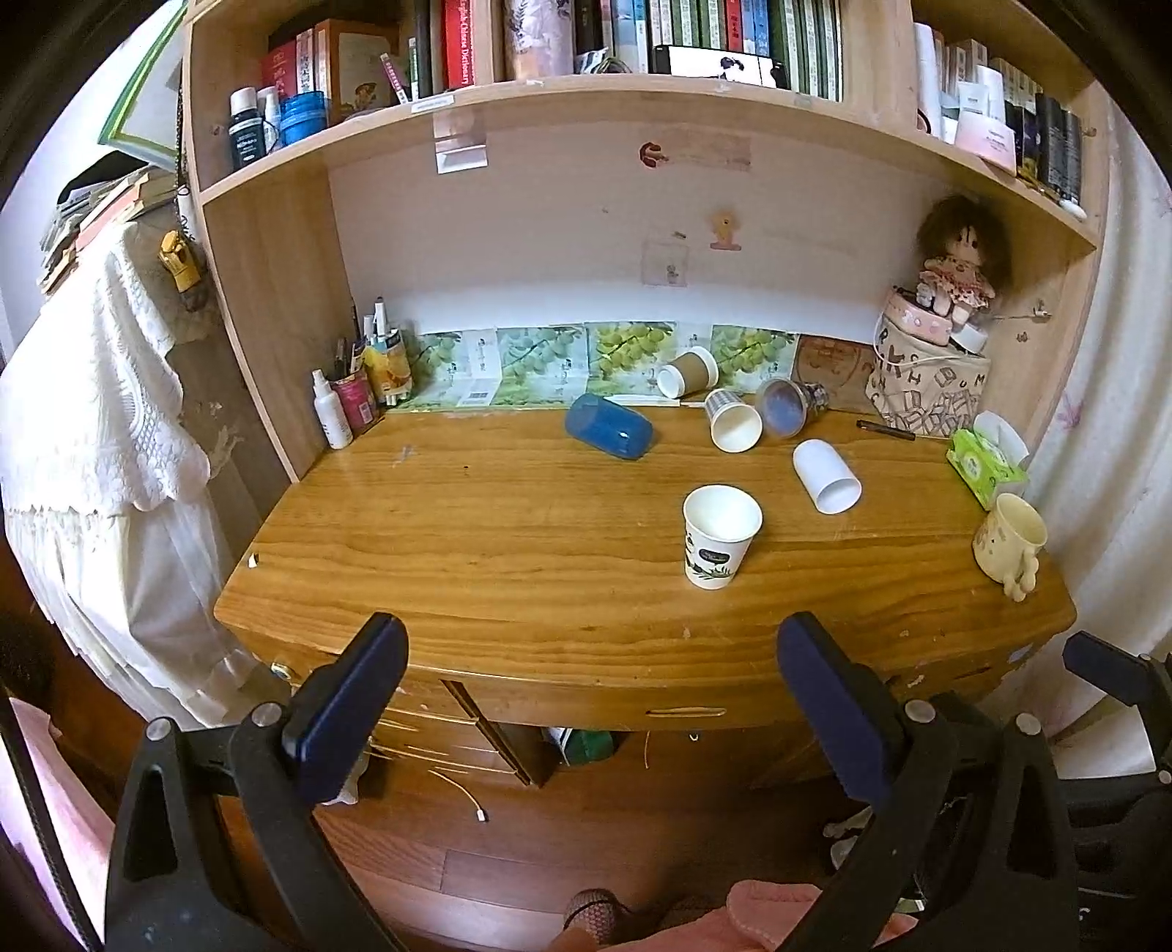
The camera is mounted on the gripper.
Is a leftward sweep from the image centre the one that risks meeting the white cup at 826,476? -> No
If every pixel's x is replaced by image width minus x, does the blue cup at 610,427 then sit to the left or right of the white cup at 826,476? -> Right
